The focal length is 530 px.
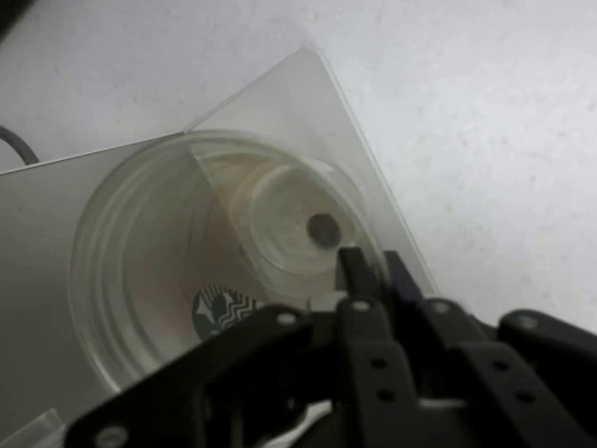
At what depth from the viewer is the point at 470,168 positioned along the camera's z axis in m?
0.269

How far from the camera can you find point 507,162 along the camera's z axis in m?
0.260

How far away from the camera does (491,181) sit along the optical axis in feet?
0.873

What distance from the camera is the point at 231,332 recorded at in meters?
0.113

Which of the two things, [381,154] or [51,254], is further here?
[381,154]

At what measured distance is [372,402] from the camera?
0.087 metres

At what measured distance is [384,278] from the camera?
154 millimetres

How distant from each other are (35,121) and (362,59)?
26.0 cm

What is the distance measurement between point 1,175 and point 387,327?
0.172 metres

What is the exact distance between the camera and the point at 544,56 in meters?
0.241

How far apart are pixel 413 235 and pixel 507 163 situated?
0.198ft

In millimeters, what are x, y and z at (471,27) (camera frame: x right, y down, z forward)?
(80, -91, 251)

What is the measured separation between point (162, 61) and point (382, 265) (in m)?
0.235

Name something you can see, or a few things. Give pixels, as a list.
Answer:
- round dark logo (216, 311)

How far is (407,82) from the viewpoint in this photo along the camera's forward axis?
0.270 meters

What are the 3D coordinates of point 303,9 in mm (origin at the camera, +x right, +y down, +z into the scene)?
(2, -114, 282)

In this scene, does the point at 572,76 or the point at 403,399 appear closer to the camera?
the point at 403,399

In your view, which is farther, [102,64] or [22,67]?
[22,67]
